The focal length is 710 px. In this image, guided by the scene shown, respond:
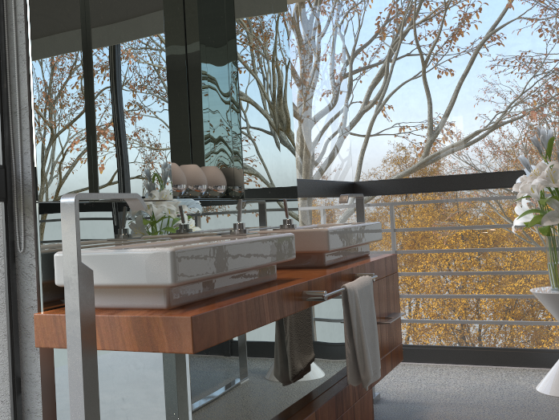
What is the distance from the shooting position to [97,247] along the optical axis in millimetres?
1862

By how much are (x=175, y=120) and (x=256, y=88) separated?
0.39m

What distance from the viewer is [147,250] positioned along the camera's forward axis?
1.64 metres

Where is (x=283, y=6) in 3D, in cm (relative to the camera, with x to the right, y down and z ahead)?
(2, -97, 339)

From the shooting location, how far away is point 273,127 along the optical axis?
3155mm

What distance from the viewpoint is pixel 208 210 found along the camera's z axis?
8.55ft

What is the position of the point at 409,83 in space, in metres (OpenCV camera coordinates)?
(1.17, -1.15, 6.47)

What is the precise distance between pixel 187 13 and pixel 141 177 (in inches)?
41.2

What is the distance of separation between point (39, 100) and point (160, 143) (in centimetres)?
54

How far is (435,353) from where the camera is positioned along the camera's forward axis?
13.7 ft

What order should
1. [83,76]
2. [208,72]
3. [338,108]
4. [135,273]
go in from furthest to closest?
[338,108] > [208,72] > [83,76] > [135,273]

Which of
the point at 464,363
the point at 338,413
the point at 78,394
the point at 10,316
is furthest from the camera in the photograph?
the point at 464,363

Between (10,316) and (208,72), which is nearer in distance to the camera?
(10,316)

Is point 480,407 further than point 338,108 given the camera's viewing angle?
No

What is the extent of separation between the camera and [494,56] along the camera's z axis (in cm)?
609

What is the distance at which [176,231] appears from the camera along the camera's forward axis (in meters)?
2.40

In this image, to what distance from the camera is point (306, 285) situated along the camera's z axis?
2.20 m

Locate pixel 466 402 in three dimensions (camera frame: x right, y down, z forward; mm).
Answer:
(861, 888, 3341)

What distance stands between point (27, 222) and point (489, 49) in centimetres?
517

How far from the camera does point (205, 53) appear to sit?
9.56 ft

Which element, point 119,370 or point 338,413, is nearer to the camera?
point 119,370

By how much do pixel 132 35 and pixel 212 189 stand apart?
762mm

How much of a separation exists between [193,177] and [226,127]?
1.17 feet
